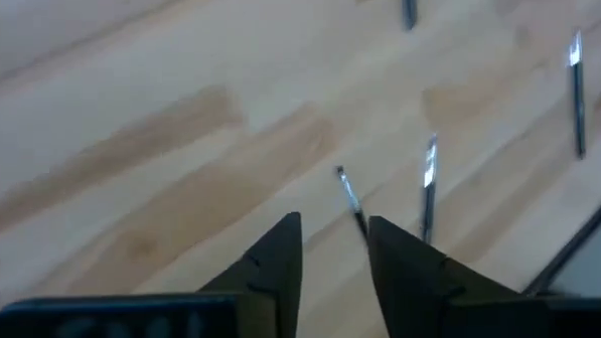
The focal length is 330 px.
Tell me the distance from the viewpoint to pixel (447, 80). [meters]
0.282m.
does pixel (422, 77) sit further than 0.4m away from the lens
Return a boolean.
false
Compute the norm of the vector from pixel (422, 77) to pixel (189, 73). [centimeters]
Looks like 18.6cm.
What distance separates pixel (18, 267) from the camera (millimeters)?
Somewhere near 186mm.
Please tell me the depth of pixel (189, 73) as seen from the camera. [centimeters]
Maybe 21.3cm.
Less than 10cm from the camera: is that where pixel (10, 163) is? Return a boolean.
false
